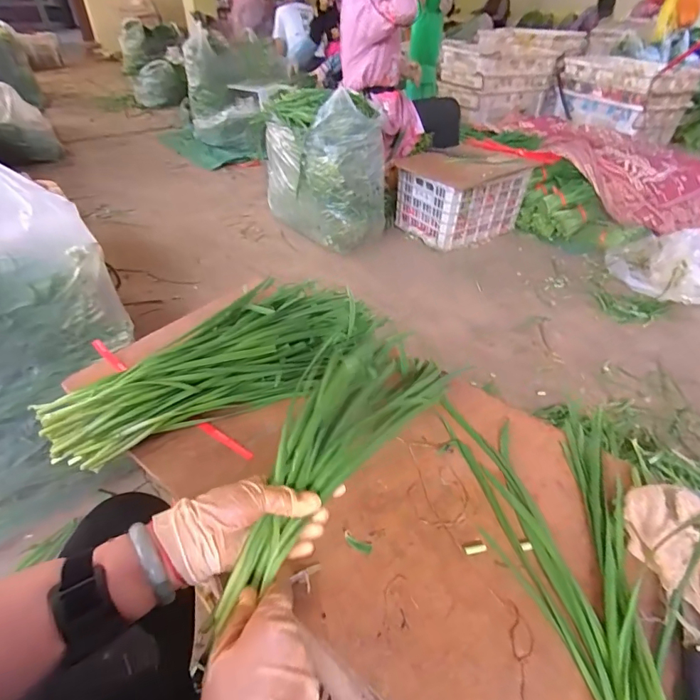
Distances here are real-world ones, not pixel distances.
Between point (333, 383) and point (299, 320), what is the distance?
24.2 centimetres

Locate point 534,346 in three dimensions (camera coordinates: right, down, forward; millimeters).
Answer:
(584, -10, 1370)

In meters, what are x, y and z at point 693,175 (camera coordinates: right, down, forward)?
(1.602, -0.813, 2.018)

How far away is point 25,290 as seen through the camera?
730mm

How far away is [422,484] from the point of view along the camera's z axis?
1.765ft

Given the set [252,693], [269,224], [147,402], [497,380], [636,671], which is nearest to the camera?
[252,693]

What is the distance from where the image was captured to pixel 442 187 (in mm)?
1646

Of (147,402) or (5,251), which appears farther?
(5,251)

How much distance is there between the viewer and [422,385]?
568mm

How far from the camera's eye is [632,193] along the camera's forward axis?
1.857m

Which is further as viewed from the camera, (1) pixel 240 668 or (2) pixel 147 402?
(2) pixel 147 402

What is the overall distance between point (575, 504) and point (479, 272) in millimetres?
1262

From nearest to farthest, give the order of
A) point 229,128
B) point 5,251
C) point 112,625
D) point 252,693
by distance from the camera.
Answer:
point 252,693 → point 112,625 → point 5,251 → point 229,128

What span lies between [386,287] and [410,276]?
116 millimetres

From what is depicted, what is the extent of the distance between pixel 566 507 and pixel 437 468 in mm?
157

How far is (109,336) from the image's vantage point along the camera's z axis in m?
0.844

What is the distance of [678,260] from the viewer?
5.116ft

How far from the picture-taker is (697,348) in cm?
134.7

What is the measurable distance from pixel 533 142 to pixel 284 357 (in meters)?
2.266

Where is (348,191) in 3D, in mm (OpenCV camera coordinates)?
(-7, -586, 1605)

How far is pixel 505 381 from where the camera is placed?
1.255m

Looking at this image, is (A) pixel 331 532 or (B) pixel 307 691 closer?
(B) pixel 307 691

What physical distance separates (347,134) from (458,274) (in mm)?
644
